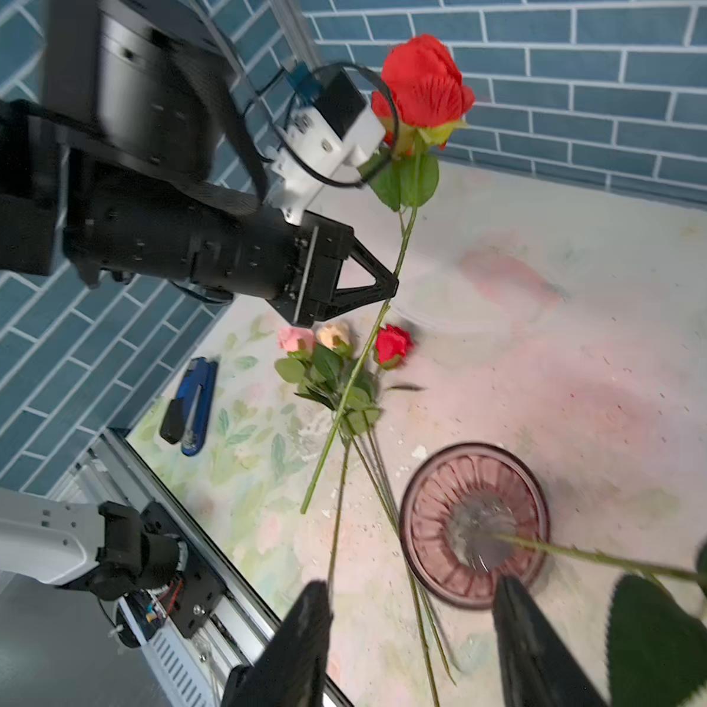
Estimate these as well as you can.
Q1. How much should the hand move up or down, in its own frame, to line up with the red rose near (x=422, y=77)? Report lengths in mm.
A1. up 130 mm

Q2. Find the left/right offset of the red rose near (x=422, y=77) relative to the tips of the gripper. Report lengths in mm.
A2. right 14 mm

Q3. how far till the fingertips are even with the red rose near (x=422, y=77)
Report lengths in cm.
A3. 24.5 cm

